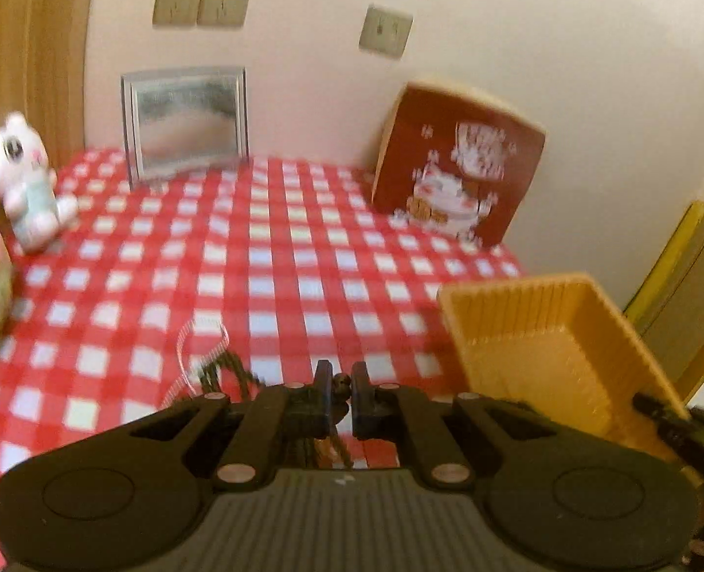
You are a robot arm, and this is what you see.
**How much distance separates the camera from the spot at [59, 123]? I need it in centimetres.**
About 42.1 cm from the camera.

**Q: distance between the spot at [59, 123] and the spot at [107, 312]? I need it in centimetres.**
Just about 41.3 cm.

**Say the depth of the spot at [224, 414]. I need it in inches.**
3.3 in or so.

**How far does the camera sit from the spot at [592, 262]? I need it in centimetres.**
Its depth is about 107.5 cm.

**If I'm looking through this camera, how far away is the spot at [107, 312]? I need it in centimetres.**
Maybe 30.0 cm.

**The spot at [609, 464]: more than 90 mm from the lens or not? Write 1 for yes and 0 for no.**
0

